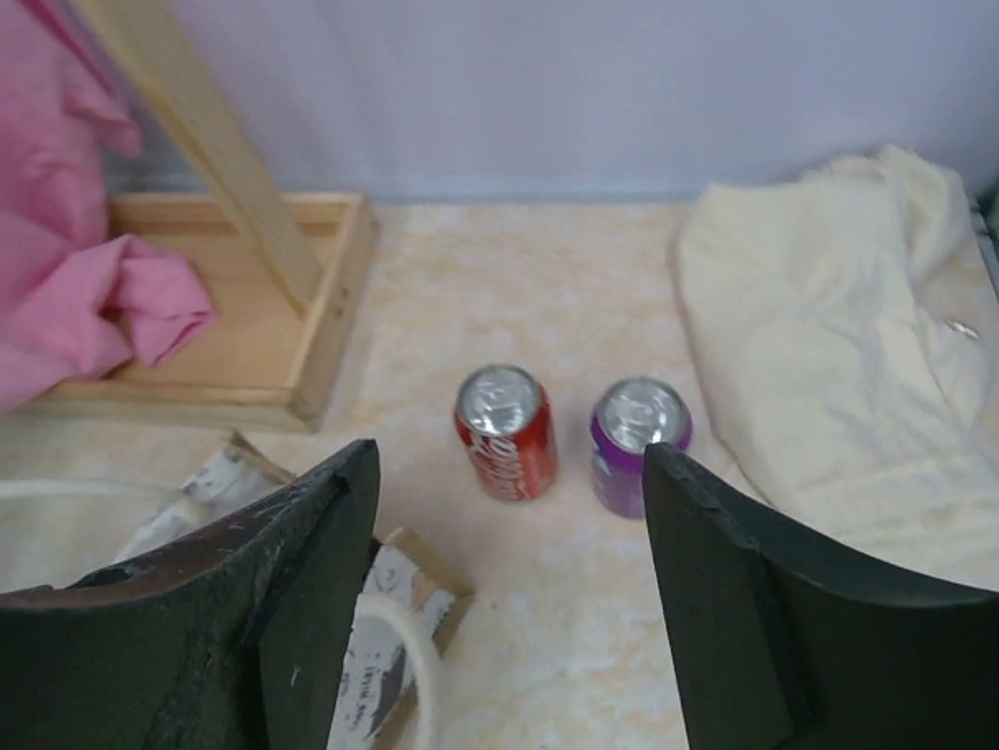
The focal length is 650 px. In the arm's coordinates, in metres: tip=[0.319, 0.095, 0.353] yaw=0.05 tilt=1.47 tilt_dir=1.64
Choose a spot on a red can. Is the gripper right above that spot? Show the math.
Red can: at (503, 419)
Going straight down, the gripper lands at: (572, 674)
Offset right in the image: about -0.034 m
Offset up in the image: about 0.131 m
Image right, in the arm's axes = (cos(yaw), sin(yaw)) = (cos(0.05), sin(0.05)) = (0.999, 0.050)
Image up, in the arm's axes = (-sin(yaw), cos(yaw)) = (-0.050, 0.999)
Move = offset right * image right + offset up * image up = -0.034 * (0.999, 0.050) + 0.131 * (-0.050, 0.999) = (-0.041, 0.129) m
Goal = tip + move = (0.319, 0.095) + (-0.041, 0.129) = (0.278, 0.224) m
Length of the move = sqrt((-0.041)^2 + 0.129^2) = 0.135 m
Lined up (within 0.02 m)? 0.135 >= 0.02, so no
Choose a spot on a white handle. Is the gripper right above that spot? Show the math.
White handle: at (371, 605)
Going straight down, the gripper lands at: (572, 674)
Offset right in the image: about -0.076 m
Offset up in the image: about 0.000 m
Image right, in the arm's axes = (cos(yaw), sin(yaw)) = (cos(0.05), sin(0.05)) = (0.999, 0.050)
Image up, in the arm's axes = (-sin(yaw), cos(yaw)) = (-0.050, 0.999)
Move = offset right * image right + offset up * image up = -0.076 * (0.999, 0.050) + 0.000 * (-0.050, 0.999) = (-0.076, -0.004) m
Goal = tip + move = (0.319, 0.095) + (-0.076, -0.004) = (0.243, 0.091) m
Length of the move = sqrt((-0.076)^2 + (-0.004)^2) = 0.076 m
Lined up (within 0.02 m)? 0.076 >= 0.02, so no
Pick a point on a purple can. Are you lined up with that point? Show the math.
Purple can: at (638, 411)
Going straight down, the gripper lands at: (572, 674)
Offset right in the image: about 0.052 m
Offset up in the image: about 0.133 m
Image right, in the arm's axes = (cos(yaw), sin(yaw)) = (cos(0.05), sin(0.05)) = (0.999, 0.050)
Image up, in the arm's axes = (-sin(yaw), cos(yaw)) = (-0.050, 0.999)
Move = offset right * image right + offset up * image up = 0.052 * (0.999, 0.050) + 0.133 * (-0.050, 0.999) = (0.045, 0.135) m
Goal = tip + move = (0.319, 0.095) + (0.045, 0.135) = (0.364, 0.230) m
Length of the move = sqrt(0.045^2 + 0.135^2) = 0.142 m
Lined up (within 0.02 m)? 0.142 >= 0.02, so no
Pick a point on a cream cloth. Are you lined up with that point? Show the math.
Cream cloth: at (844, 394)
Going straight down, the gripper lands at: (572, 674)
Offset right in the image: about 0.208 m
Offset up in the image: about 0.176 m
Image right, in the arm's axes = (cos(yaw), sin(yaw)) = (cos(0.05), sin(0.05)) = (0.999, 0.050)
Image up, in the arm's axes = (-sin(yaw), cos(yaw)) = (-0.050, 0.999)
Move = offset right * image right + offset up * image up = 0.208 * (0.999, 0.050) + 0.176 * (-0.050, 0.999) = (0.199, 0.186) m
Goal = tip + move = (0.319, 0.095) + (0.199, 0.186) = (0.518, 0.281) m
Length of the move = sqrt(0.199^2 + 0.186^2) = 0.272 m
Lined up (within 0.02 m)? 0.272 >= 0.02, so no
